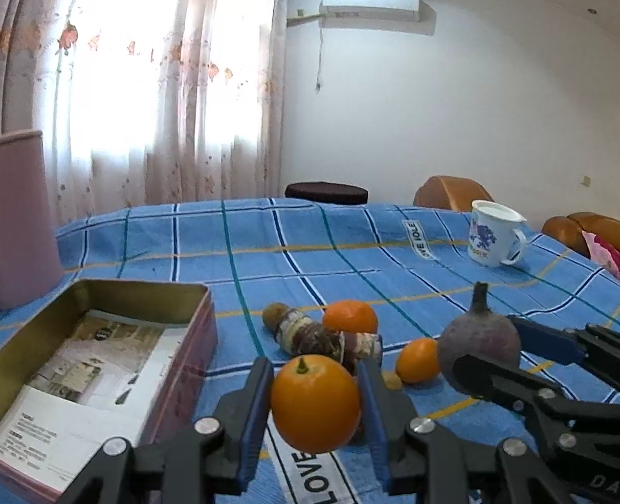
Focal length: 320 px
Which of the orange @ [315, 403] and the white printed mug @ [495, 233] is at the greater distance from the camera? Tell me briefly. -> The more distant is the white printed mug.
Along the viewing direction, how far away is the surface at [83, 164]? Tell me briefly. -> Around 901 millimeters.
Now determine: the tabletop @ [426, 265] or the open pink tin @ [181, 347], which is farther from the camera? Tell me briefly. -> That's the tabletop.
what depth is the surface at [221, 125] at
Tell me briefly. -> Roughly 1760 millimeters.
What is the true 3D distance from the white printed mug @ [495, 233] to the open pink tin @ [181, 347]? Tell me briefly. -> It comes to 490 millimeters.
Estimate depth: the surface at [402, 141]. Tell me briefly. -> That's 2418 millimeters.
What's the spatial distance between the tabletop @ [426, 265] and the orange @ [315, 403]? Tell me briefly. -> approx 400 millimeters
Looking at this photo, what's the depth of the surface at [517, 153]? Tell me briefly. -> Estimated at 2199 millimeters.
